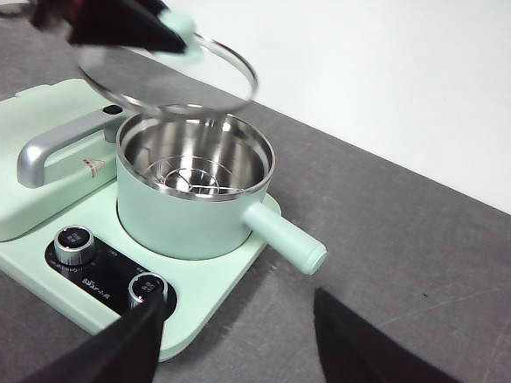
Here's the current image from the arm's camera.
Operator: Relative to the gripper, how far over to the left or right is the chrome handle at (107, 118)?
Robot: That's 13.9 centimeters left.
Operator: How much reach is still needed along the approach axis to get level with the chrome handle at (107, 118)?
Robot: Looks like 32.2 centimeters.
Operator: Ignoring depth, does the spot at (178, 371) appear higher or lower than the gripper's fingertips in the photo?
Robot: In the photo, the spot at (178, 371) appears lower than the gripper's fingertips.
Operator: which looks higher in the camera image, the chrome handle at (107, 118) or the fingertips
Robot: In the camera image, the chrome handle at (107, 118) appears higher than the fingertips.
